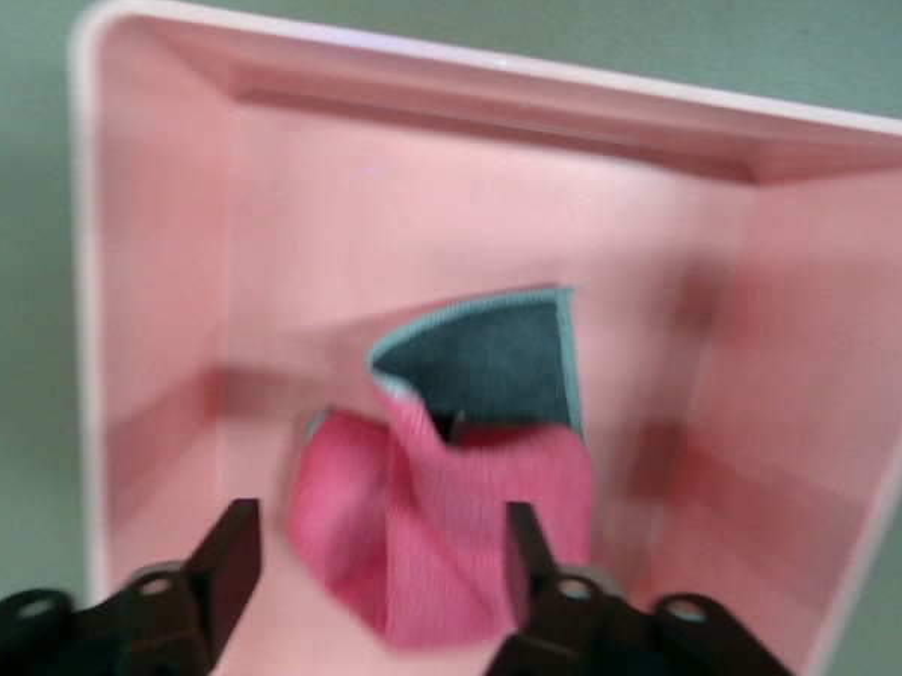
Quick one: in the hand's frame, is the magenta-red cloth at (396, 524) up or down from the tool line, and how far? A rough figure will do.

3 cm down

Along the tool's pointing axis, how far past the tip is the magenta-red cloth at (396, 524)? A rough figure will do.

about 7 cm

